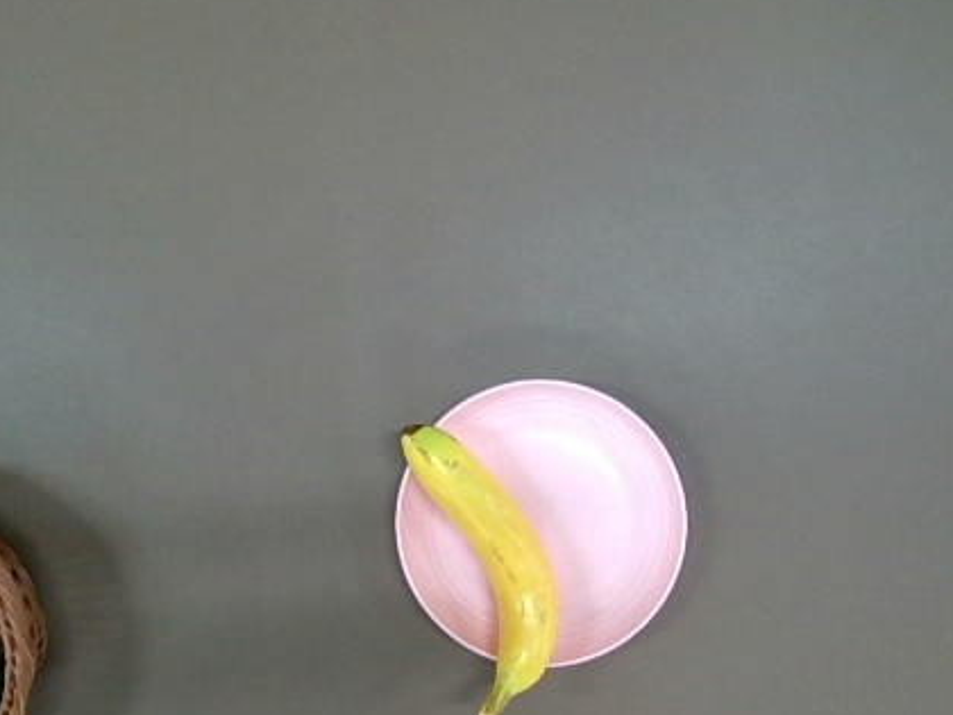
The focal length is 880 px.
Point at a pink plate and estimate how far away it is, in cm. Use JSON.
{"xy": [577, 459], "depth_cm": 60.8}
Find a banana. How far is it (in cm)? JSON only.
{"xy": [445, 470], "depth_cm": 56.1}
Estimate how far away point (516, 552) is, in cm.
57.2
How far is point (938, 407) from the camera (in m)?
0.606
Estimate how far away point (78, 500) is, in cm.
62.2
